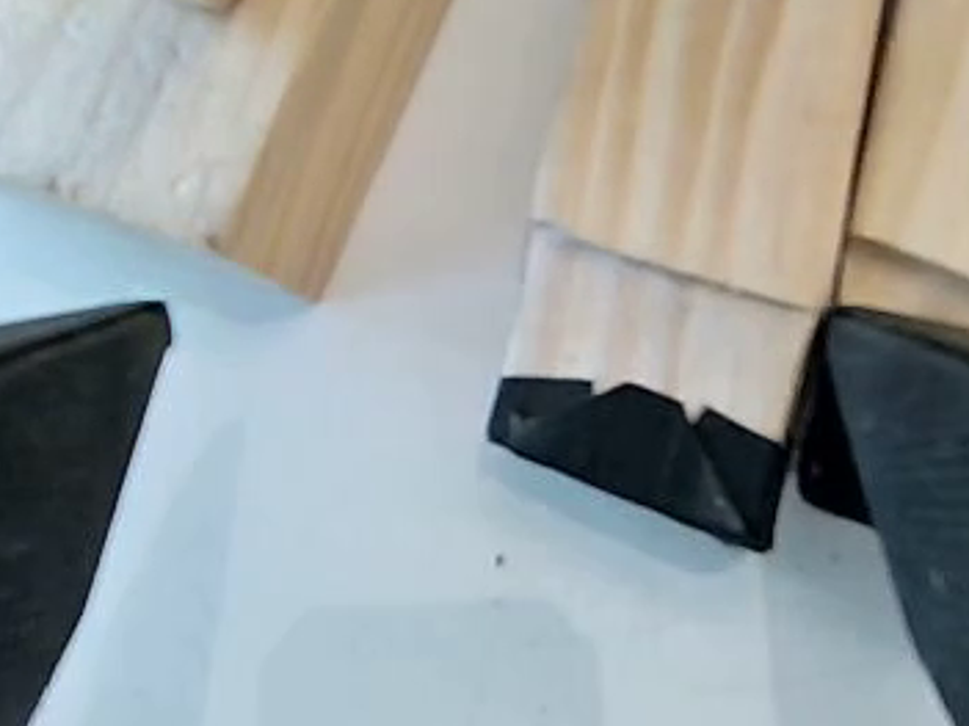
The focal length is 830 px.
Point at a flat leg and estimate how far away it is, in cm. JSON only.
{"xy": [708, 238], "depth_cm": 10.2}
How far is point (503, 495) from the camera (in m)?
0.116
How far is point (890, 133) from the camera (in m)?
0.100
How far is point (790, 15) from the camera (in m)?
0.104
